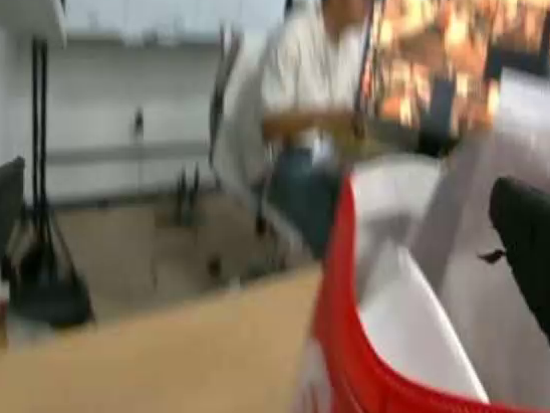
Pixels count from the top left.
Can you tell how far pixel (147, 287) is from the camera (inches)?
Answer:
97.2 inches
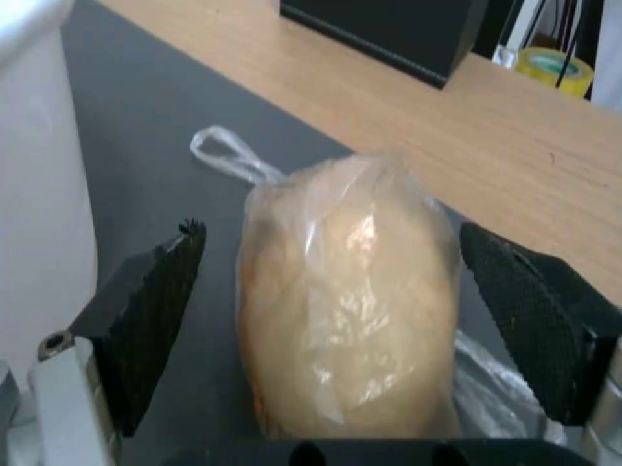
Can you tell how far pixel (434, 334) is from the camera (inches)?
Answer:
3.7 inches
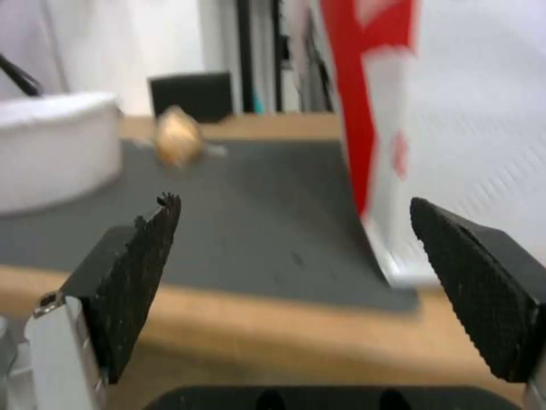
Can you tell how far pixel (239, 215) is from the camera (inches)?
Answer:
14.0 inches
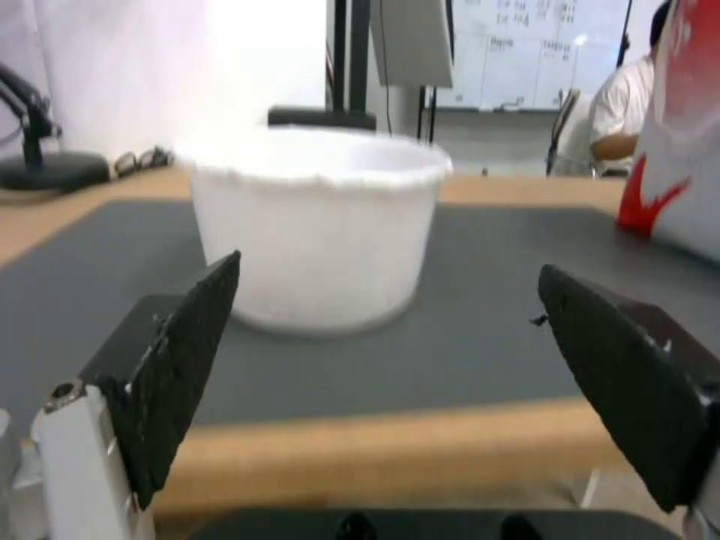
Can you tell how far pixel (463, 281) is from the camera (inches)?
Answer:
14.7 inches
